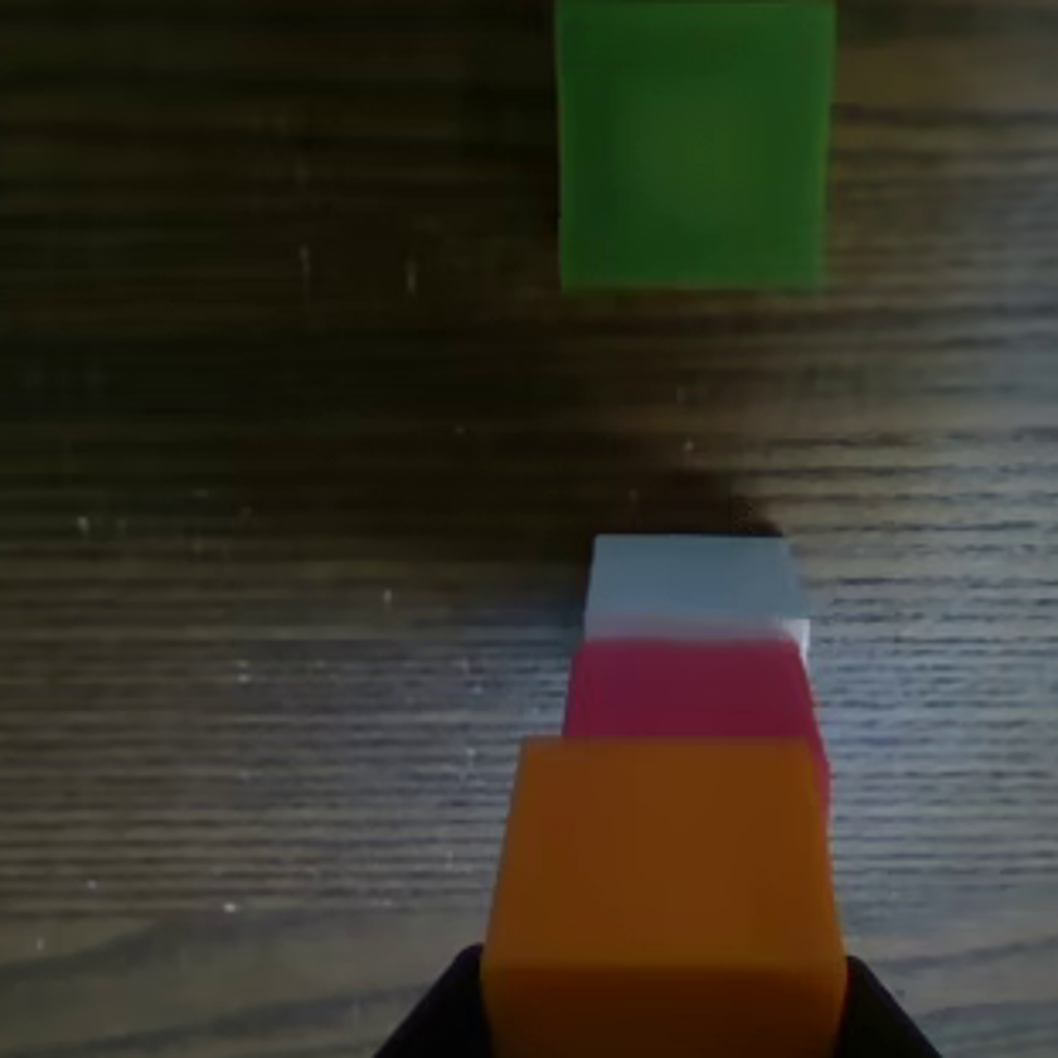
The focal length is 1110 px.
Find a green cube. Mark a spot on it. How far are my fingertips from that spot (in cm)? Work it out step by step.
Where the fingertips would meet: at (648, 1023), depth ~ 9.6 cm
Green cube: at (695, 137), depth ~ 10.3 cm
Ahead = object depth - fingertip depth = 10.3 - 9.6 = 0.7 cm
Right of the fingertips ~ 0.4 cm
Down from the fingertips ~ -8.0 cm
Total distance = sqrt(ahead**2 + right**2 + down**2) = sqrt(0.7**2 + 0.4**2 + (-8.0)**2) = 8.0 cm
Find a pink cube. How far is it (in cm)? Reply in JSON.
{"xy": [695, 692], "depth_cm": 11.5}
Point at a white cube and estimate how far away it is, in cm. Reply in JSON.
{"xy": [695, 586], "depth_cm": 13.5}
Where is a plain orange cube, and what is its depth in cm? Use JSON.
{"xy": [668, 903], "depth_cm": 8.5}
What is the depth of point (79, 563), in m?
0.150
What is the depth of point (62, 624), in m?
0.153
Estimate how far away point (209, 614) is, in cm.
15.3
